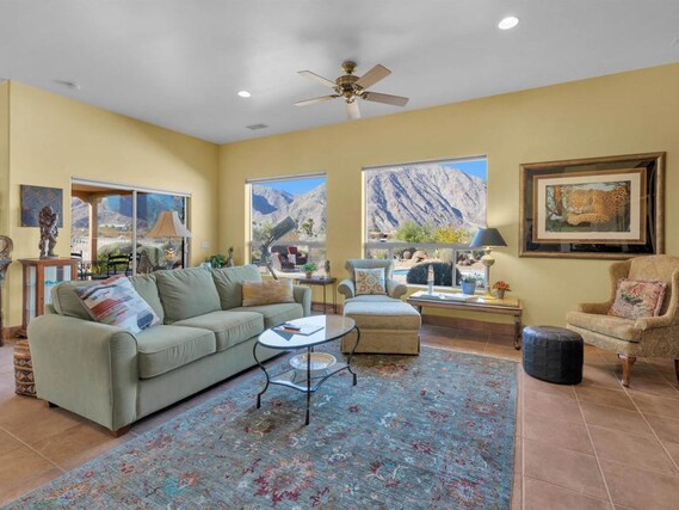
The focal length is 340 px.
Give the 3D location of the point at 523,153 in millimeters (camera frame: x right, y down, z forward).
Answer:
(2277, -1260, 4237)

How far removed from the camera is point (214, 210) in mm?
6610

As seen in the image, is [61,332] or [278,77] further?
[278,77]

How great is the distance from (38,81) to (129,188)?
1.62 metres

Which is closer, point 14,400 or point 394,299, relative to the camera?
point 14,400

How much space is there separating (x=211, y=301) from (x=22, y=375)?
1.48 meters

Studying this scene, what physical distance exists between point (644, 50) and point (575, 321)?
2692 mm

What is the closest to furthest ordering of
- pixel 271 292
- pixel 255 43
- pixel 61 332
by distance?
pixel 61 332
pixel 255 43
pixel 271 292

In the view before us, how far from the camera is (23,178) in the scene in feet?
13.2

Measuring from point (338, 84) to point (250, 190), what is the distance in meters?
3.57

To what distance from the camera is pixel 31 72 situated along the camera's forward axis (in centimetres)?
371

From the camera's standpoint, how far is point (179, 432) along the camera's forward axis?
83.7 inches

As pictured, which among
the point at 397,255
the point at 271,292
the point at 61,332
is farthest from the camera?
the point at 397,255

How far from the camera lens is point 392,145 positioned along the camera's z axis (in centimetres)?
503

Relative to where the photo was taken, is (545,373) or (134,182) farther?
(134,182)

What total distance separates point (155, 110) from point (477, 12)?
14.1ft

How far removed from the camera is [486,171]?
452 cm

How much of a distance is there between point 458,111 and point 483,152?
0.66 m

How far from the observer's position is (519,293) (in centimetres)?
429

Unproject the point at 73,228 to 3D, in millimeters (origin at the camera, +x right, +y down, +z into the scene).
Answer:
(-3631, -358, 4614)

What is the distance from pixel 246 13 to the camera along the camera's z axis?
2757 millimetres

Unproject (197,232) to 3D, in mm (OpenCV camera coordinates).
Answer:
(-2638, -421, 6288)

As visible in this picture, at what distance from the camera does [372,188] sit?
537 cm
